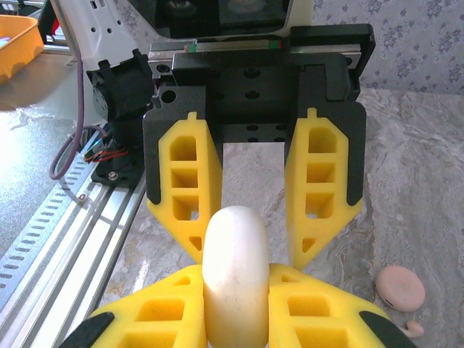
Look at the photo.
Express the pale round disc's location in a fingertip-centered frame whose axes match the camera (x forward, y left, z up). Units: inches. (8.3, -7.1, -3.5)
